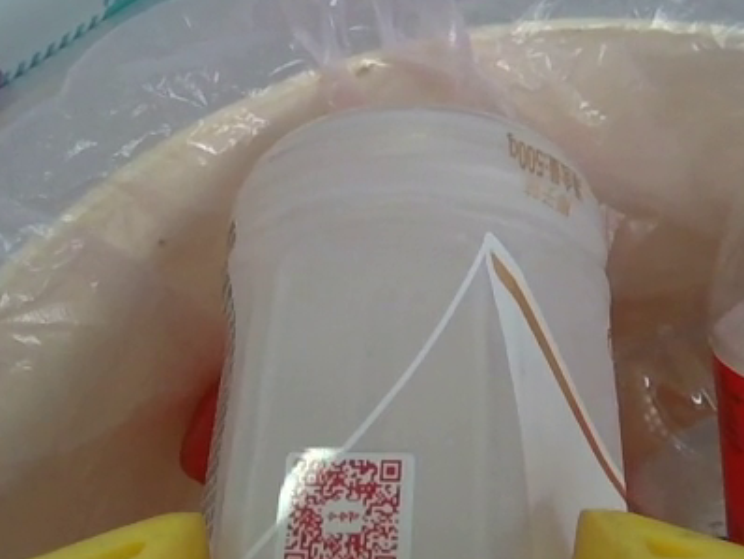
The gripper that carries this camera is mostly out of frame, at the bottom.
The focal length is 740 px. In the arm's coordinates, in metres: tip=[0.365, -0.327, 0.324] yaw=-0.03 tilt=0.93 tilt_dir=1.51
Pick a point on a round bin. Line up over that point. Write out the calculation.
Round bin: pixel (4, 318)
Going straight down, the gripper lands at: (391, 553)
Error right in the image ≈ -0.058 m
Error up in the image ≈ 0.034 m
Image right, in the arm's axes = (cos(yaw), sin(yaw)) = (cos(-0.03), sin(-0.03)) = (1.000, -0.030)
Image up, in the arm's axes = (-sin(yaw), cos(yaw)) = (0.030, 1.000)
Move = error right × image right + error up × image up = -0.058 × (1.000, -0.030) + 0.034 × (0.030, 1.000) = (-0.057, 0.036) m
New position = tip + move = (0.365, -0.327) + (-0.057, 0.036) = (0.308, -0.291) m
Distance to move = √((-0.057)² + 0.036²) = 0.067 m
Lined up already (within 0.02 m)? 0.067 ≥ 0.02, so no
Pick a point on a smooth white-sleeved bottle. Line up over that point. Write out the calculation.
Smooth white-sleeved bottle: pixel (397, 365)
Going straight down, the gripper lands at: (391, 553)
Error right in the image ≈ 0.000 m
Error up in the image ≈ 0.021 m
Image right, in the arm's axes = (cos(yaw), sin(yaw)) = (cos(-0.03), sin(-0.03)) = (1.000, -0.030)
Image up, in the arm's axes = (-sin(yaw), cos(yaw)) = (0.030, 1.000)
Move = error right × image right + error up × image up = 0.000 × (1.000, -0.030) + 0.021 × (0.030, 1.000) = (0.001, 0.021) m
New position = tip + move = (0.365, -0.327) + (0.001, 0.021) = (0.366, -0.306) m
Distance to move = √(0.001² + 0.021²) = 0.021 m
Lined up already (within 0.02 m)? 0.021 ≥ 0.02, so no
